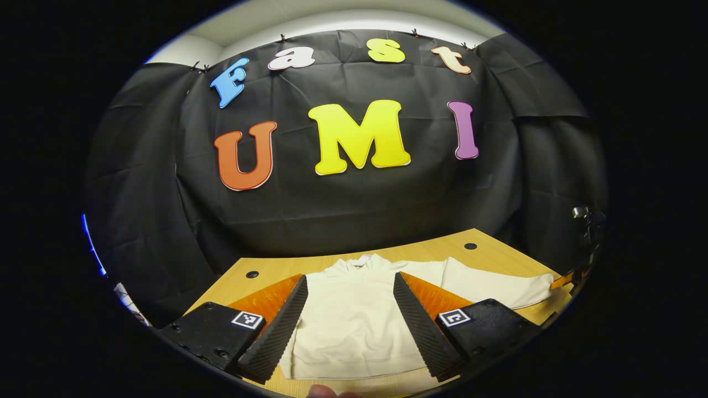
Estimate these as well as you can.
Distance of point (x=279, y=166) from the lens? Answer: About 58.6 cm.
Quick one: depth of point (x=469, y=127)? Answer: About 54.6 cm.
What's the depth to point (x=419, y=175)? Answer: About 60.3 cm.
Estimate the distance between the camera and point (x=386, y=215). Answer: About 63.7 cm.
Compute the norm of the vector from point (x=279, y=166) to point (x=469, y=127). Answer: About 77.0 cm.
Need depth of point (x=348, y=203) from the camera. Answer: About 62.1 cm.
